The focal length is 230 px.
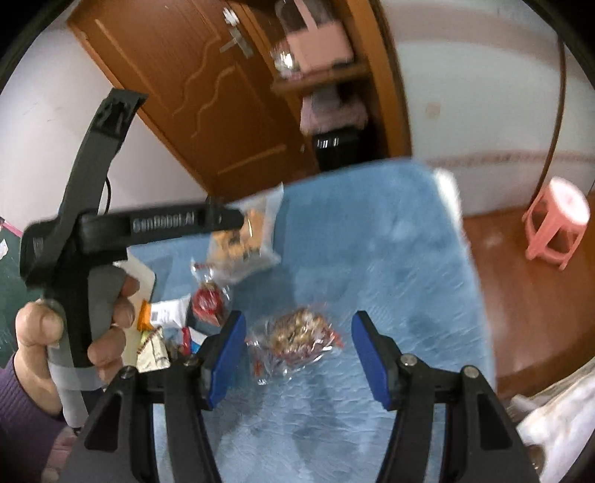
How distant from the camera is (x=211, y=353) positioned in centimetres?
7.9

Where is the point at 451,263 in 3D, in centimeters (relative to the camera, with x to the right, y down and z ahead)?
(14.0, 0.7, 17.4)

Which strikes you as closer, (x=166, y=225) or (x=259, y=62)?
(x=166, y=225)

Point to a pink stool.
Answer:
(554, 223)

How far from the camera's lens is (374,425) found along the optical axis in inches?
5.32

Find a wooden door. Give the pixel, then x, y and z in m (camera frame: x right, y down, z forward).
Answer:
(208, 86), at (-0.488, -0.931, 0.915)

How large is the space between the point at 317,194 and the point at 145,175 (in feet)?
4.241

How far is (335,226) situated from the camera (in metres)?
0.246

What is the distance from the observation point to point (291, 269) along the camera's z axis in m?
0.240

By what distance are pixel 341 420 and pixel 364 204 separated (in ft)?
0.715

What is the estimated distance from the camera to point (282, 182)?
4.803ft

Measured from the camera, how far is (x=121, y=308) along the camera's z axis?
0.110 metres

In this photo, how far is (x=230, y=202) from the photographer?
5.223 ft

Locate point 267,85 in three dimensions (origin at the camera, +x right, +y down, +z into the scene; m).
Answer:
(-0.162, -0.899, 0.941)

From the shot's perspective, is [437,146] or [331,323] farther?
[437,146]

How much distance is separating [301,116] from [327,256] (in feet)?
2.883

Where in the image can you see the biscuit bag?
(245, 238)

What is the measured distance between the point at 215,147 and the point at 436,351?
5.006ft

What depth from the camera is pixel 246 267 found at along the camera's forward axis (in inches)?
8.96

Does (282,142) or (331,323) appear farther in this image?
(282,142)
